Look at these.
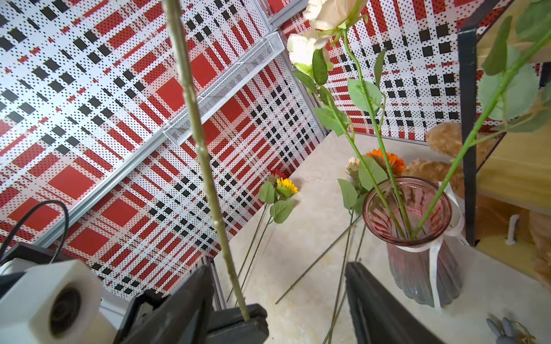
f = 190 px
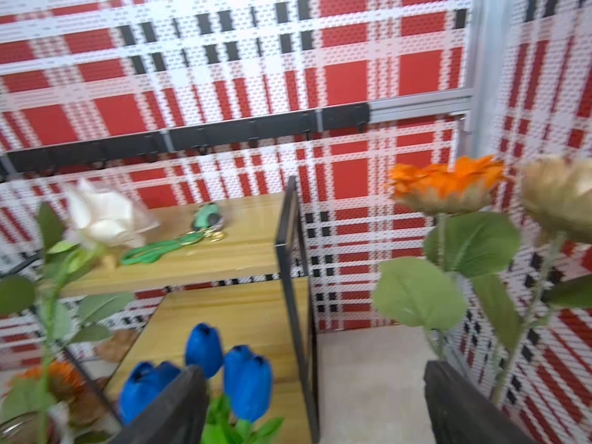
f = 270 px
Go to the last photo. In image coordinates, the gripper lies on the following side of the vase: right.
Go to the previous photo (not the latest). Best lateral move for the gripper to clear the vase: left.
